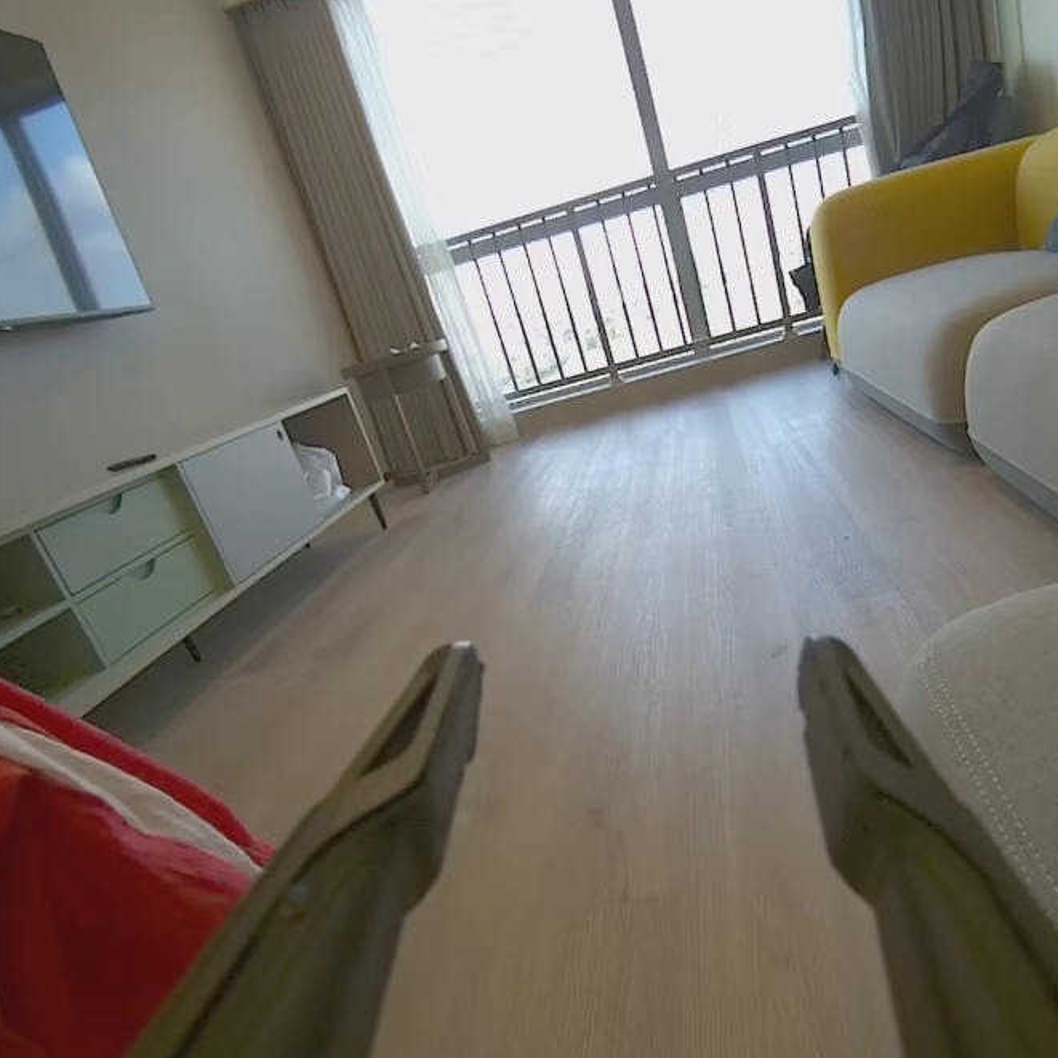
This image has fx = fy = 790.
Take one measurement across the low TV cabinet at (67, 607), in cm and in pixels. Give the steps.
True span ≈ 34.5 cm
Endpoints: (29, 520), (107, 697)
Apparent span = √((107 - 29)² + (697 - 520)²) = 193 px
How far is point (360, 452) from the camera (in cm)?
257.8
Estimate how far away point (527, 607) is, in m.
1.632
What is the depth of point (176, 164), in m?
2.478
